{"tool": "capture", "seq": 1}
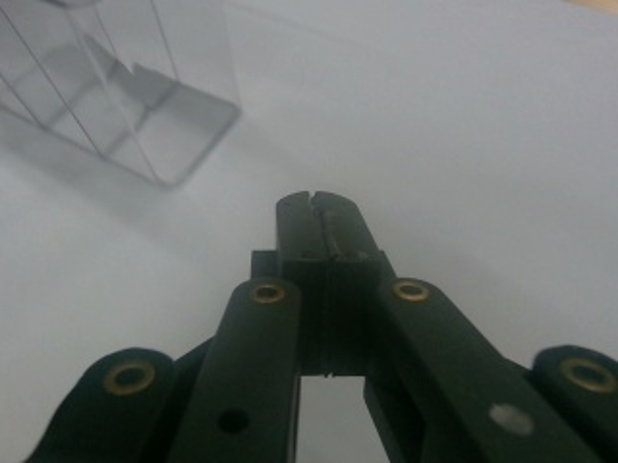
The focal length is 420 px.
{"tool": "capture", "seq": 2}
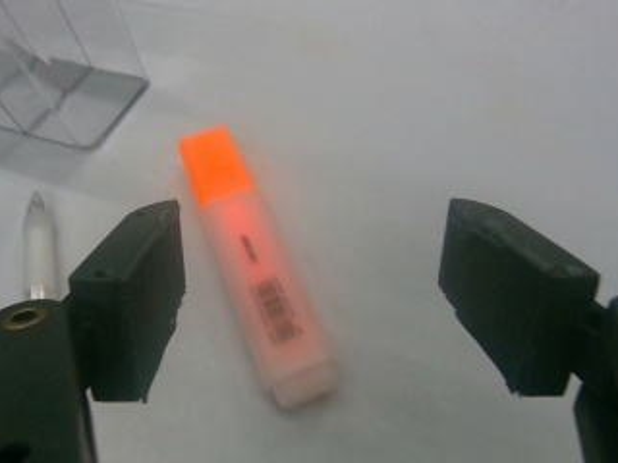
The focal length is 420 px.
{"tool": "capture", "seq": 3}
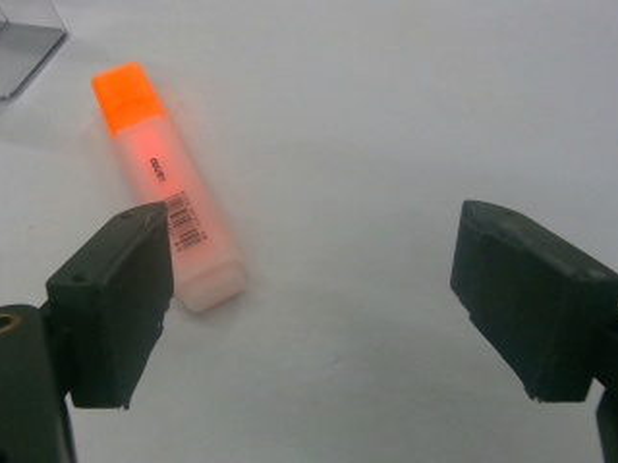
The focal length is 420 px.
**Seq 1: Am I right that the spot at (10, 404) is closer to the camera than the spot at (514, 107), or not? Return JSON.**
{"result": true}

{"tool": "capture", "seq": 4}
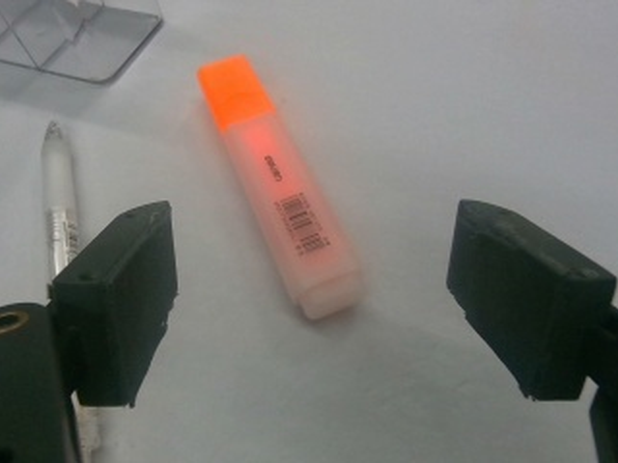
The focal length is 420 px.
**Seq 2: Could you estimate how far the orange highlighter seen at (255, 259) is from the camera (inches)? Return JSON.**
{"result_in": 5.9}

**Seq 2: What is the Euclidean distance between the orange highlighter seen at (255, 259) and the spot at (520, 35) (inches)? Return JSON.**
{"result_in": 8.1}

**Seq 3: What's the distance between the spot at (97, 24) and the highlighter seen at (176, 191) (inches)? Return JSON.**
{"result_in": 6.0}

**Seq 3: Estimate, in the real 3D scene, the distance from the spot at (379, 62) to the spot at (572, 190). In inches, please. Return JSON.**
{"result_in": 4.0}

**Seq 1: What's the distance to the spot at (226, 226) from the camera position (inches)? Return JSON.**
{"result_in": 6.9}

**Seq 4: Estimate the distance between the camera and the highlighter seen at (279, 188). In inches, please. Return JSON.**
{"result_in": 5.8}

